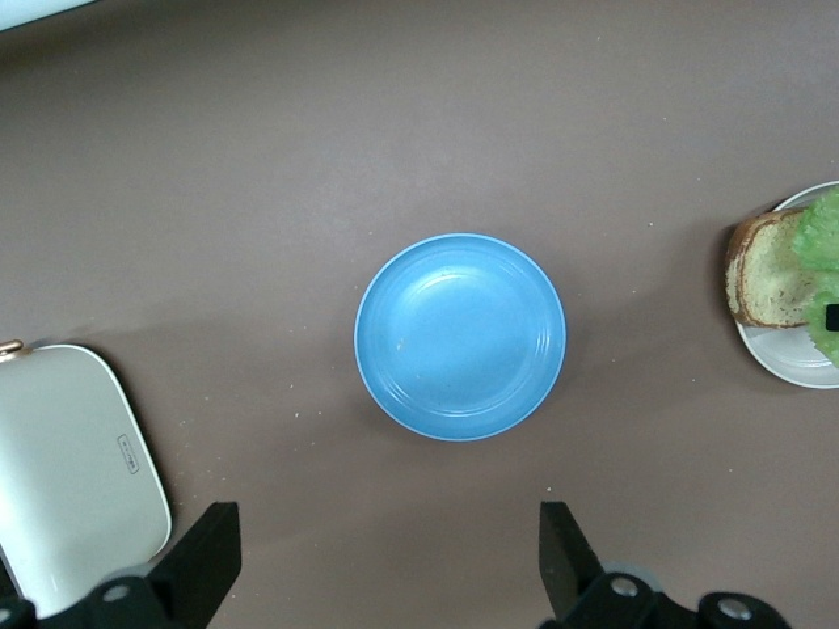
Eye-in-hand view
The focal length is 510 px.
Prompt: How far is the toast slice from the fingertips along the camera's axes (x right, y down, z forward)? Express x, y, z in mm as the signed offset from the fingertips to it.
Response: [323, -90, 290]

